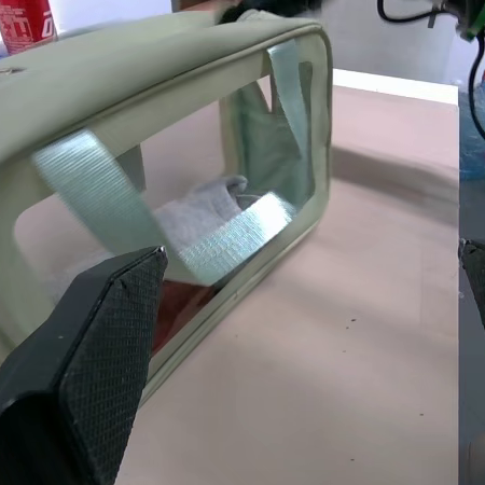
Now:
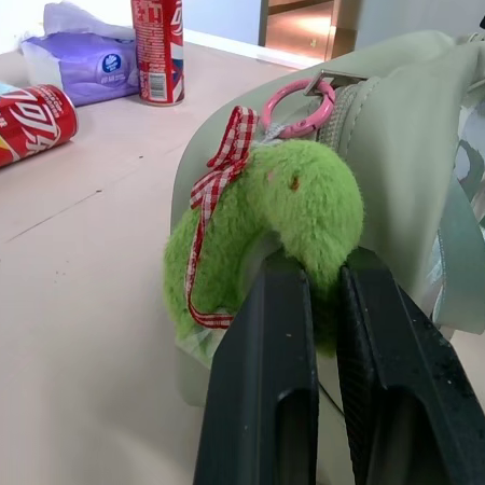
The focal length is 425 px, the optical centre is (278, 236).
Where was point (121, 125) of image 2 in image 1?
hidden
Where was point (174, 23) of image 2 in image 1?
[45, 35]
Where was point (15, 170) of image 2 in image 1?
out of view
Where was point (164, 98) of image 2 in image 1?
hidden
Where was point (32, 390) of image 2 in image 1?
out of view
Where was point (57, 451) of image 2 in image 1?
out of view
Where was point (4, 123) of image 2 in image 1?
out of view
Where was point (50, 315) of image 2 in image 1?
out of view
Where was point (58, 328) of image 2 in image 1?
out of view
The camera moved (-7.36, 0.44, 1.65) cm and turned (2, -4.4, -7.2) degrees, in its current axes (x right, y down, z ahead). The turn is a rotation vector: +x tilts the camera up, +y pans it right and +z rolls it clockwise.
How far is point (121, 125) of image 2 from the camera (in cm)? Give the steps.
In image 1: hidden, so can't triangulate
Depth: about 44.4 cm
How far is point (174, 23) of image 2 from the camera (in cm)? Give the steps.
In image 1: (45, 35)
Lens distortion: too large to triangulate
Depth: about 45.5 cm
